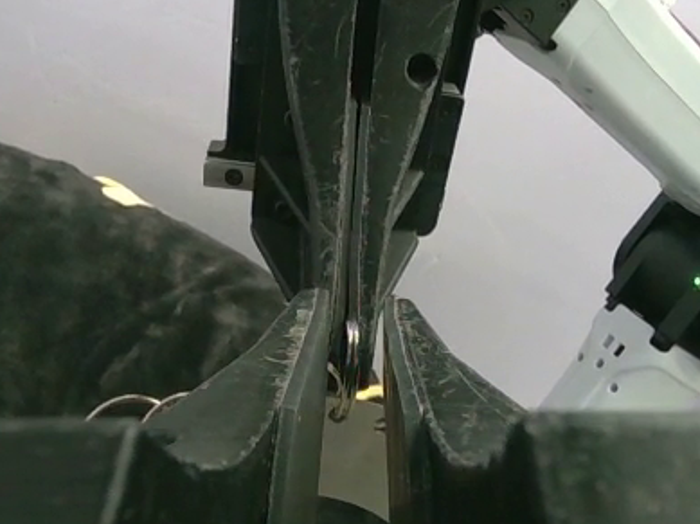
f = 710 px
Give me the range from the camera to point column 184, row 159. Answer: 755 millimeters.
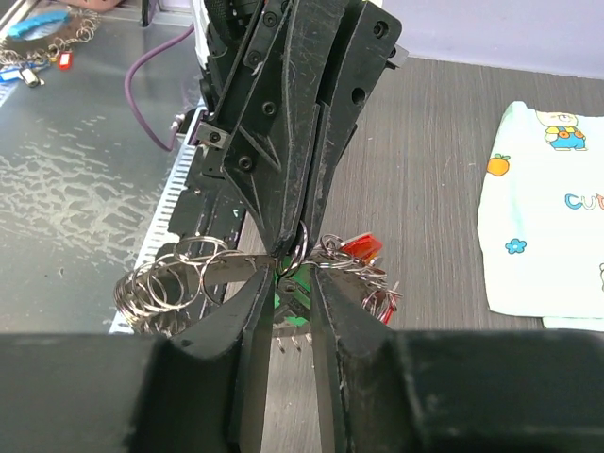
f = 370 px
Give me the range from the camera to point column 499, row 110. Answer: 644 millimeters.
